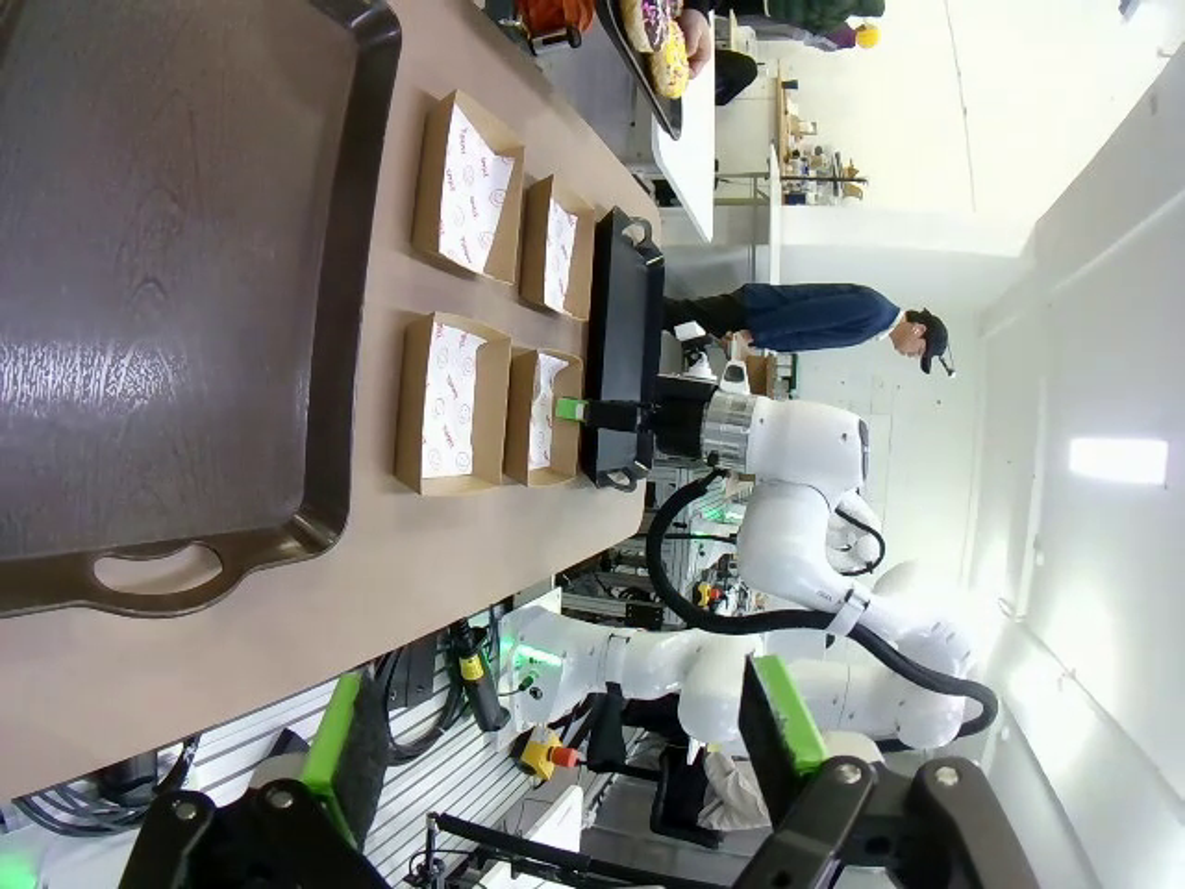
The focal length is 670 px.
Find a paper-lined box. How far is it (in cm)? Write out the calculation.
Location: (450, 436)
Endpoints: (446, 492), (460, 317)
Size in the image = √((460 − 446)² + (492 − 317)²) = 176 px
Real size ≈ 15.7 cm
Depth = focal length × real size / size in the image = 670 × 15.7 / 176 = 59.8 cm
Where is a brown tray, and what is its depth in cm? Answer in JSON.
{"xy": [191, 143], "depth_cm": 29.7}
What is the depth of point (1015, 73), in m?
3.568
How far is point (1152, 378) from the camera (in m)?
2.031
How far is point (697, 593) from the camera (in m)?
2.724
